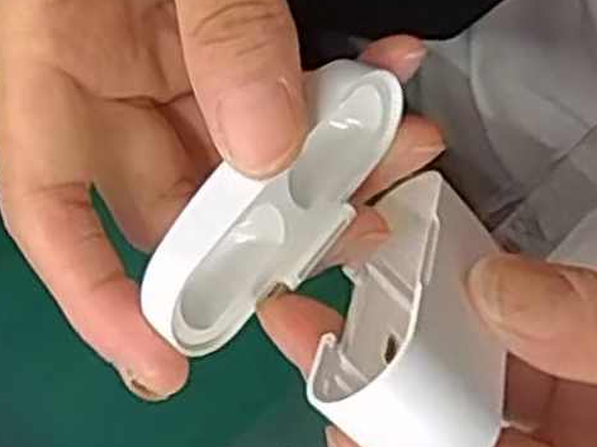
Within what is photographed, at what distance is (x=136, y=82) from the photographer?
0.203 m

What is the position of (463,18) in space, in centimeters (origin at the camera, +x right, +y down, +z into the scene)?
(5.2, -6.8, 32.6)

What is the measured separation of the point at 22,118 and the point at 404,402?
3.40 inches

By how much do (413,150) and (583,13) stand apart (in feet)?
0.577

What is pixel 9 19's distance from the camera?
17.8cm

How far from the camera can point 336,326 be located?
0.607ft

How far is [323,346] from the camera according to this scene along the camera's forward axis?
0.589 ft

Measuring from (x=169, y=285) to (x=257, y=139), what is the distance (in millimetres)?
30

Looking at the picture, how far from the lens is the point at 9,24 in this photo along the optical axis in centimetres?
17.8

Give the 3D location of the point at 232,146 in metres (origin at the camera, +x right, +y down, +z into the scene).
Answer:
(-0.012, -0.014, 0.173)

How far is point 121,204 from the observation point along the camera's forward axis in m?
0.196

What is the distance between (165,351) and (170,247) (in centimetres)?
1.9

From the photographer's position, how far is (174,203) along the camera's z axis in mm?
200

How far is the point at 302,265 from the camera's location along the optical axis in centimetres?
18.9

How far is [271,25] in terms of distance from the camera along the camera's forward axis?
0.173 metres

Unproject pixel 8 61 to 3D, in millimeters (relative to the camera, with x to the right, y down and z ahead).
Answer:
(-56, -31, 178)
